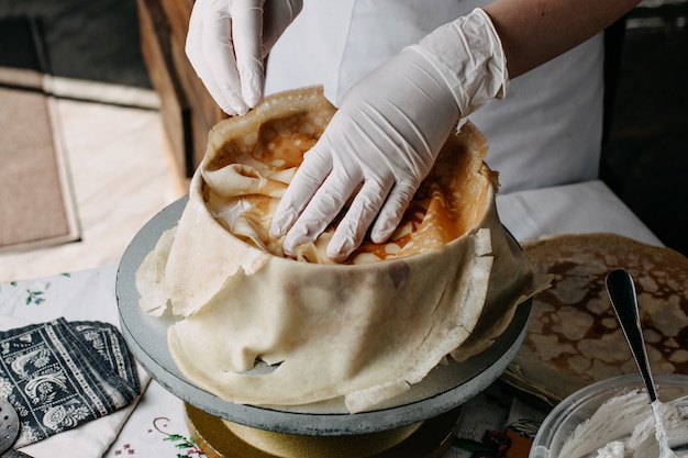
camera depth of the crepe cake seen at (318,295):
73.1 cm
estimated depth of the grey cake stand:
72.1 cm
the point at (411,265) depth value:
73.1 cm
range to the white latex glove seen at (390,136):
84.1 cm
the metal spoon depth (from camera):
79.6 cm
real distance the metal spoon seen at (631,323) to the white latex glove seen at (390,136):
22.3 cm
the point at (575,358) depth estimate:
90.1 cm
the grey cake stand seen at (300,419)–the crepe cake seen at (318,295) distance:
8.0 cm
